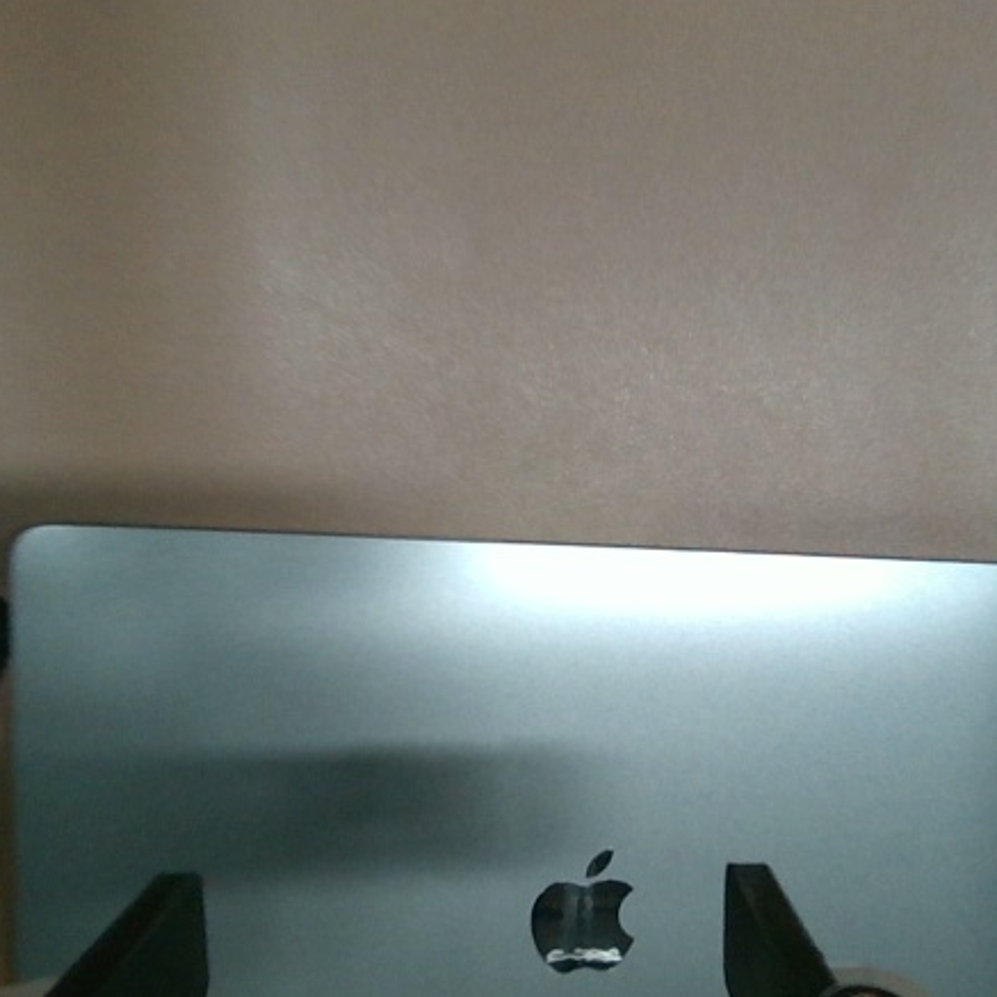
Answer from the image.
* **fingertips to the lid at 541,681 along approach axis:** 85 millimetres.
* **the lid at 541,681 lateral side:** Right.
